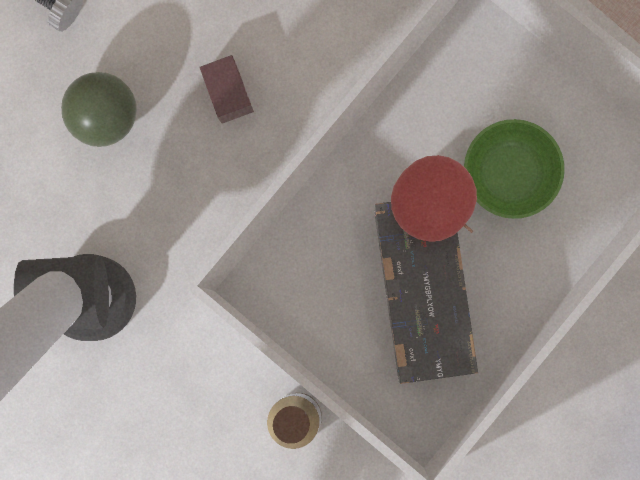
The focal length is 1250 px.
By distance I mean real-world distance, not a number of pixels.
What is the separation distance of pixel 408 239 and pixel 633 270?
215 mm

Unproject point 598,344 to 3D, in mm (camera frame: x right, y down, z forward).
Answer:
(250, 94, 1116)

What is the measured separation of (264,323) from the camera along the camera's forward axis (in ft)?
3.69

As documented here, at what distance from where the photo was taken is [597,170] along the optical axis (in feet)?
3.69

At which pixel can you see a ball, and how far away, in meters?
[98, 109], 1.082 meters

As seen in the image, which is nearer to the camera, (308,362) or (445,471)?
(445,471)

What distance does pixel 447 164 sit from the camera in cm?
101.0

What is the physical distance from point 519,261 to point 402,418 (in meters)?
0.18

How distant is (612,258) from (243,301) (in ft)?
1.08

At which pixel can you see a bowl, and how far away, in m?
(515, 168), 1.124 m

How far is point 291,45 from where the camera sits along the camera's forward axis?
3.762ft

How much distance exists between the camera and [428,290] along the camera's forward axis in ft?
3.48

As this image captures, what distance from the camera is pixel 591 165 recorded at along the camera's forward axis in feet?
3.69

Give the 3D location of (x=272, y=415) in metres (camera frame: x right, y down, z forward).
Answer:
(-0.040, 0.147, 1.043)

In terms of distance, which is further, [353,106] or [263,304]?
[263,304]

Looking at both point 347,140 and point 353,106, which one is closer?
point 353,106

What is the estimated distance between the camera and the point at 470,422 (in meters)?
1.05

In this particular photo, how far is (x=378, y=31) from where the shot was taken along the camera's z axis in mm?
1145

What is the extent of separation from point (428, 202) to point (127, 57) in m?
0.34
